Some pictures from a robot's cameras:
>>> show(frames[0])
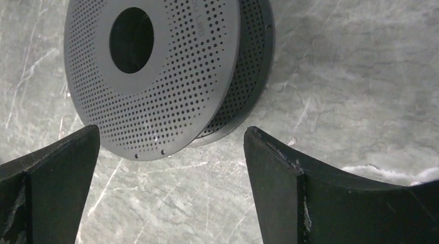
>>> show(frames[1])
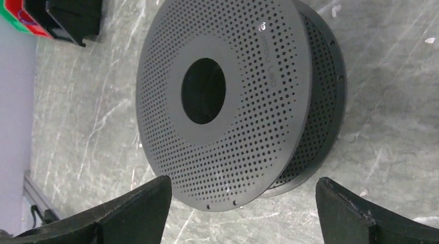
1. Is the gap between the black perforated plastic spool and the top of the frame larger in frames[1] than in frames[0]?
Yes.
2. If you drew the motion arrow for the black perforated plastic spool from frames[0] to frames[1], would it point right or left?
Right.
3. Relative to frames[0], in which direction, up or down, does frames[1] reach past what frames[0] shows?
Up.
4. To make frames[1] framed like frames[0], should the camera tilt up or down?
Down.
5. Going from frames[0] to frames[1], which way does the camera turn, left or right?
Left.
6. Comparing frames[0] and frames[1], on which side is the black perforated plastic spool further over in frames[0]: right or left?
Left.
